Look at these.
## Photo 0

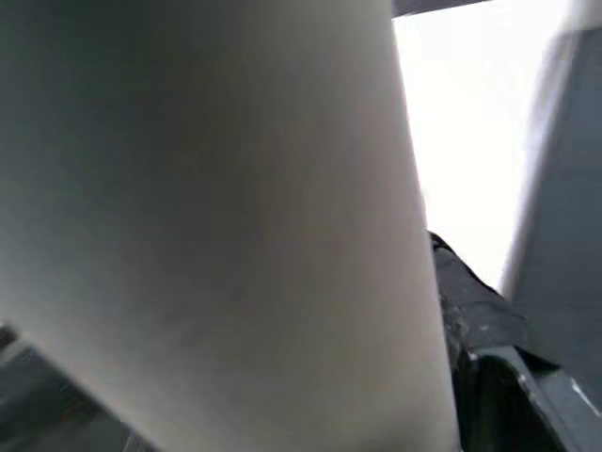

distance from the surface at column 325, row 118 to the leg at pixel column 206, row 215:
0.8 inches
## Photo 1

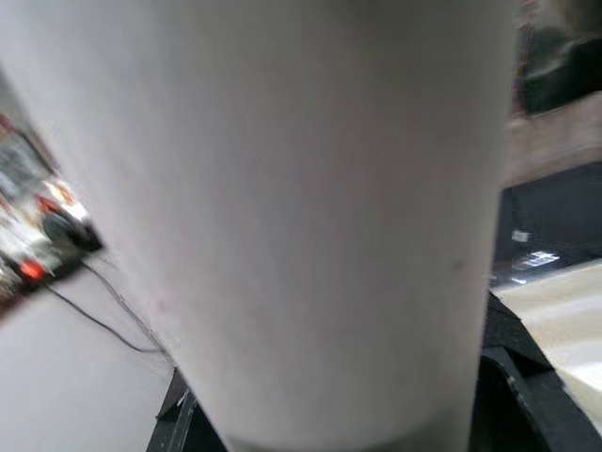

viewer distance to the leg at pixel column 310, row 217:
1.8 inches
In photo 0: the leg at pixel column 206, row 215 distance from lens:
1.8 inches
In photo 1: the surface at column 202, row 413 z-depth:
2.7 inches
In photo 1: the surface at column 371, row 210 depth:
1.8 inches
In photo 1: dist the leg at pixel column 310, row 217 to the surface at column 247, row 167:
0.4 inches
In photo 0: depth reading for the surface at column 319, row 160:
1.9 inches
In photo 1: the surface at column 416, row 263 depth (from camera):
2.0 inches
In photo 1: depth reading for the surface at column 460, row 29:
1.6 inches
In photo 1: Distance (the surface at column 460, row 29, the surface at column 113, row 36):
1.5 inches
